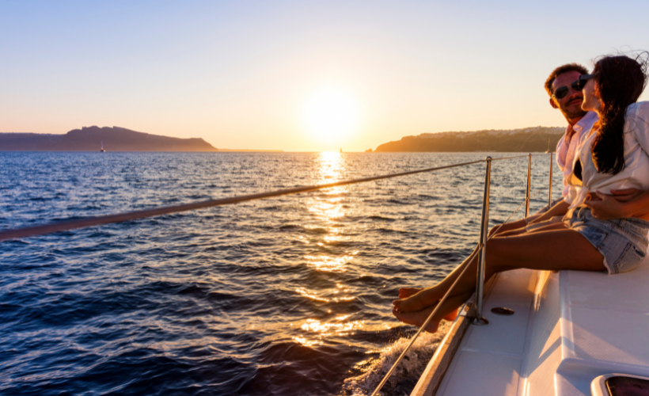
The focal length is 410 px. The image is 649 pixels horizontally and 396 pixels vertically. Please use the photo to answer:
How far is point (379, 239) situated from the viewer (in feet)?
28.5

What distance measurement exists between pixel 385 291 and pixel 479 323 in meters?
3.64

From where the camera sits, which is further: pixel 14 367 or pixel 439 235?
pixel 439 235

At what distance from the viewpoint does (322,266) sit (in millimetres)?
6762

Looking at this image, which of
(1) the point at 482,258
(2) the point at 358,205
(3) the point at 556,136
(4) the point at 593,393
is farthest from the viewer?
(3) the point at 556,136

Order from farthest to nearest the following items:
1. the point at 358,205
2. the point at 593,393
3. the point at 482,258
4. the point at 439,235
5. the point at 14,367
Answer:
the point at 358,205
the point at 439,235
the point at 14,367
the point at 482,258
the point at 593,393

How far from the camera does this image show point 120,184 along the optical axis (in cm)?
2538

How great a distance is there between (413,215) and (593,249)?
1004 cm

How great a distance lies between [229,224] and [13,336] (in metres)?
6.39

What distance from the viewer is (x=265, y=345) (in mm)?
4062

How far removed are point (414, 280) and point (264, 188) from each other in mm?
17327

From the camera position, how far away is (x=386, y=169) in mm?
43344

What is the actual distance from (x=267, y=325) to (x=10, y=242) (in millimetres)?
8082

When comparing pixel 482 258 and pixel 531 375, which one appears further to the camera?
pixel 482 258

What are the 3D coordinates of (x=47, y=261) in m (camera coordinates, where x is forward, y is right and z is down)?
(7.68, -5.15, 1.18)

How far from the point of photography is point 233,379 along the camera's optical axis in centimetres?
355

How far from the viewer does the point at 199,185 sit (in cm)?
2425

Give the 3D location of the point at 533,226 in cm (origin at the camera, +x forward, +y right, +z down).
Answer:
(208, 105, 14)

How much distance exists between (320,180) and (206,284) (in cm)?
2378

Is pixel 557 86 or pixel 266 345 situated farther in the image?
pixel 266 345

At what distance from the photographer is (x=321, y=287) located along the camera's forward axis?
5.69m

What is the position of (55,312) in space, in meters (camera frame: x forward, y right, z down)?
(5.24, -3.40, 1.45)

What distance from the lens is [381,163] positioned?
6425 cm
